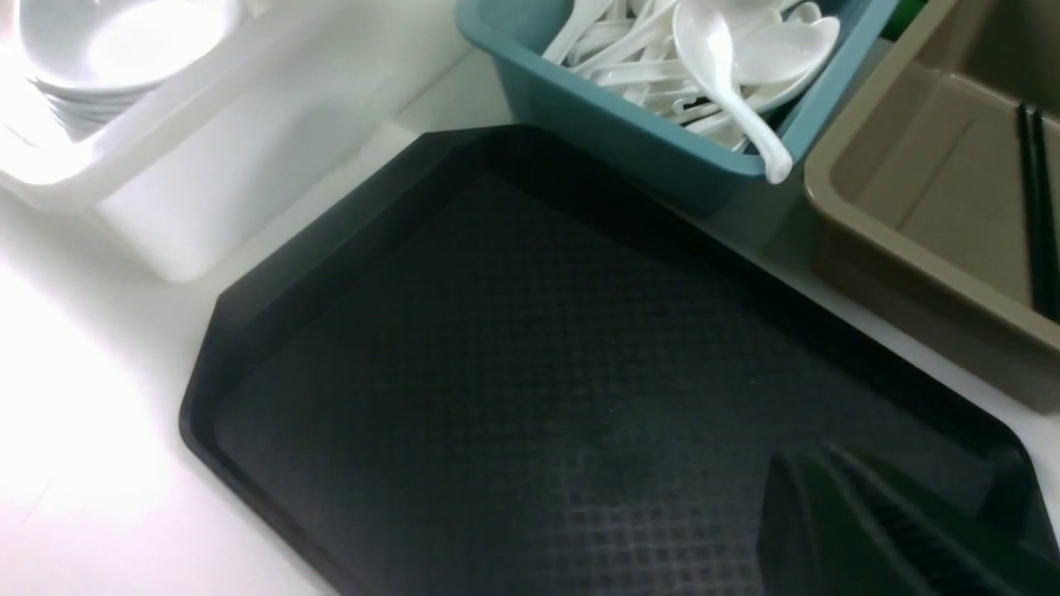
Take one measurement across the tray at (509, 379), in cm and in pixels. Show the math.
Real span: about 41.3 cm
Edge pixels: (198, 362), (902, 360)
Span in pixels = sqrt((902 - 198)^2 + (362 - 360)^2) = 704 px
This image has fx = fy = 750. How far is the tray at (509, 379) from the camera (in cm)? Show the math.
Depth = focal length * real span / span in pixels = 750 * 41.3 / 704 = 44.0 cm
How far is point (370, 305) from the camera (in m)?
0.47
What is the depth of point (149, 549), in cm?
38.9
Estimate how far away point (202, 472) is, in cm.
41.0
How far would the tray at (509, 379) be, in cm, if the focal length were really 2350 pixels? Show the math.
Depth = focal length * real span / span in pixels = 2350 * 41.3 / 704 = 137.9 cm
